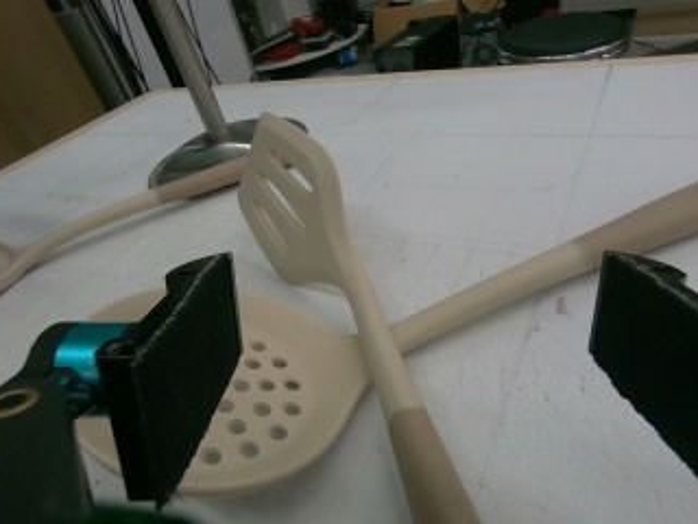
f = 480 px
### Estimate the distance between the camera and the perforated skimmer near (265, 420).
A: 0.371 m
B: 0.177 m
B

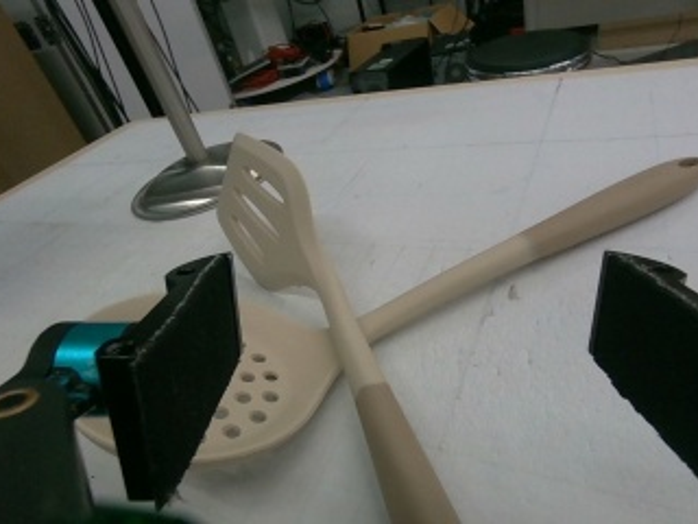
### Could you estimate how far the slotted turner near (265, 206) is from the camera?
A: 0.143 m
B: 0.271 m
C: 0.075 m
B

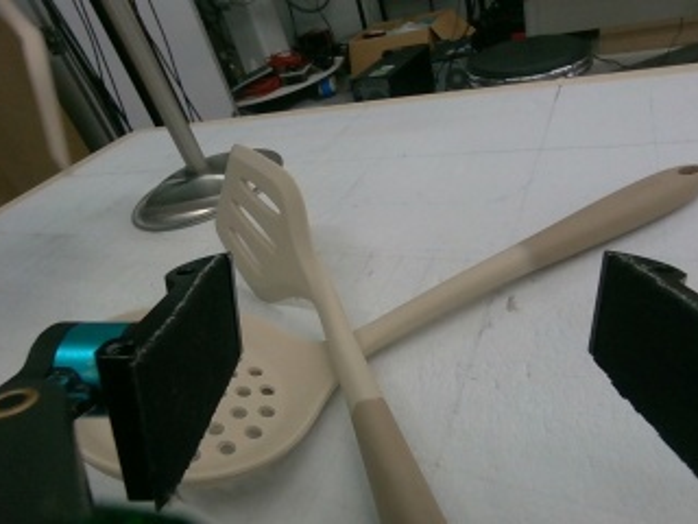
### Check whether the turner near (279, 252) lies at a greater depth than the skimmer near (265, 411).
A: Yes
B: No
A

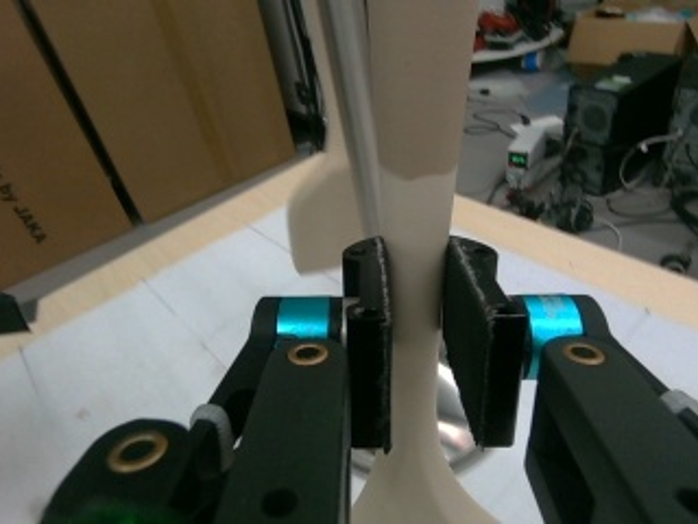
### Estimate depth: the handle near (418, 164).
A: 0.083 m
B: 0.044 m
A

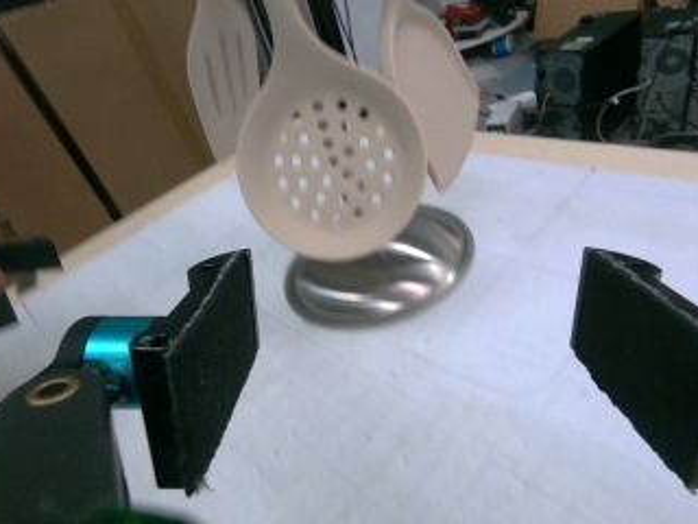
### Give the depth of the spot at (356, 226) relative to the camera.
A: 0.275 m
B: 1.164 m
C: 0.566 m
A

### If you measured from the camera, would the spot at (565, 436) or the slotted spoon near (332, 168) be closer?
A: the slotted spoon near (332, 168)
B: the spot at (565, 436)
B

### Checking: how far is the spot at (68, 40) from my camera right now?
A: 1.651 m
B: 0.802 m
A

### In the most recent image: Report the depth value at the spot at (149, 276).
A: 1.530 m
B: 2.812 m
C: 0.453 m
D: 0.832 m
C

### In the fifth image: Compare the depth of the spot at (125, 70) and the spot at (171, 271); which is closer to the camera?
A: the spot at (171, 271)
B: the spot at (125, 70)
A

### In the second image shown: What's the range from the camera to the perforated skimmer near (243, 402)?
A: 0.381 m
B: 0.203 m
B

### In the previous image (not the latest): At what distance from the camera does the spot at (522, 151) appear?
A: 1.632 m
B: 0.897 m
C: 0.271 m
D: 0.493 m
A

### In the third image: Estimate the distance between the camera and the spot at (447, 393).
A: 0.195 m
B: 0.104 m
A

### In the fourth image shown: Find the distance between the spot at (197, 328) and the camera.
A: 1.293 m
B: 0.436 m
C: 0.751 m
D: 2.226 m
B

